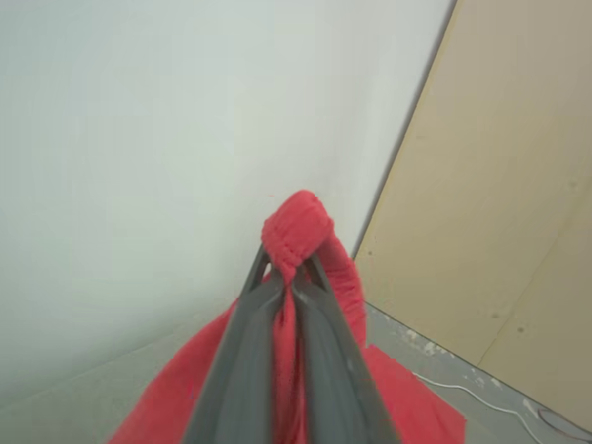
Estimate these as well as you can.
Would you say pixel (407, 226) lies more than 200 centimeters from where the camera is? True or false?
False.

How much distance separates the camera from pixel (75, 326)? Use cm.
45

Determine whether pixel (259, 145) or pixel (111, 31) is closer to the camera.
pixel (111, 31)

Of pixel (530, 372) and pixel (82, 23), which sits deeper in the scene?
pixel (530, 372)

From the camera's point of view, is pixel (330, 96) more than 110 centimeters away? True or false?
False.

